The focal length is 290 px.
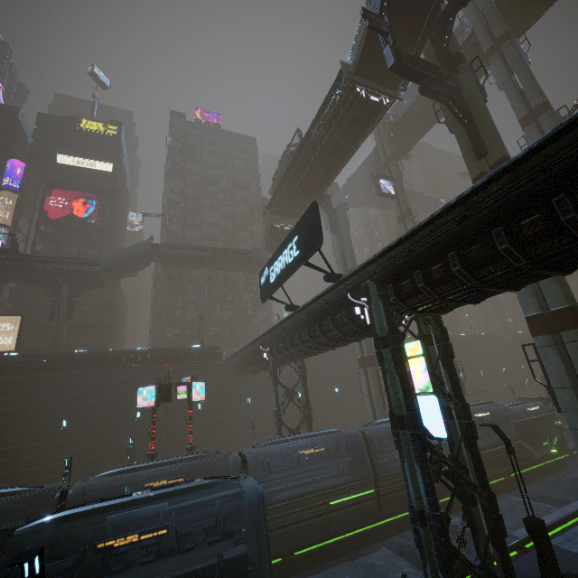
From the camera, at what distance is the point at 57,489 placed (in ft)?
83.6

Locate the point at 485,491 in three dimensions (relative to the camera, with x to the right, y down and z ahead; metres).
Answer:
(7.05, 7.27, 10.37)

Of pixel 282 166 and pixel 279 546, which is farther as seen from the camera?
pixel 282 166

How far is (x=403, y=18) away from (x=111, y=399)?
40614 mm

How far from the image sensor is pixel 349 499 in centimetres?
1734

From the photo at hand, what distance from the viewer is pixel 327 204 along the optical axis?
109 ft

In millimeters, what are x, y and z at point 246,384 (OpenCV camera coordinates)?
(-5163, 11467, 34781)

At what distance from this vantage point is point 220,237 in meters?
52.4

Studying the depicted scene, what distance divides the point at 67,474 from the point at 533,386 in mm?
70532

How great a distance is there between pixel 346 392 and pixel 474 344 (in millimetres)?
30749

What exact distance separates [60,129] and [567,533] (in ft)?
238

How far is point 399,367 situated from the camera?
10.9m

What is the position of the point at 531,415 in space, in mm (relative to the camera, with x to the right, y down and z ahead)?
(21803, 11409, 25984)

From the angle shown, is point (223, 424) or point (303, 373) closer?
point (303, 373)

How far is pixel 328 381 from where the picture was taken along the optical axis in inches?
1528

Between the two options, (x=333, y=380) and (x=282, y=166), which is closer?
(x=282, y=166)

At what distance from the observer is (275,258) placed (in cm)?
1555

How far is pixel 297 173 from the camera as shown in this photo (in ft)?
100

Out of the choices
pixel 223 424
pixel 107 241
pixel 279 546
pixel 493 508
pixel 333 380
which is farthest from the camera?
pixel 107 241

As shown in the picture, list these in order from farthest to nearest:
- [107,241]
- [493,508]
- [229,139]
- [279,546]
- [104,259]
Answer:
[229,139], [107,241], [104,259], [279,546], [493,508]

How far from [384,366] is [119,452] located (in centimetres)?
2902

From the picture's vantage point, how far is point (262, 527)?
32.1 feet

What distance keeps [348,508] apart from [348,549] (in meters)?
2.06
